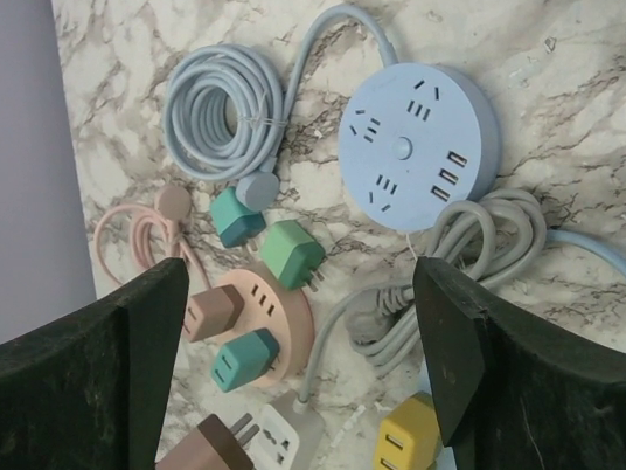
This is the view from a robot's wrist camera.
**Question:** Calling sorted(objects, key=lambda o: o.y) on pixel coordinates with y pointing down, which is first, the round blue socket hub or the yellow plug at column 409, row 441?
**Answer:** the round blue socket hub

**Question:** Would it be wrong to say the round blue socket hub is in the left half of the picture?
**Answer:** yes

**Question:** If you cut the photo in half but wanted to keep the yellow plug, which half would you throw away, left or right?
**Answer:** left

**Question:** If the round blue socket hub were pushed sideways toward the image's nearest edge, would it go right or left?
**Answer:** right

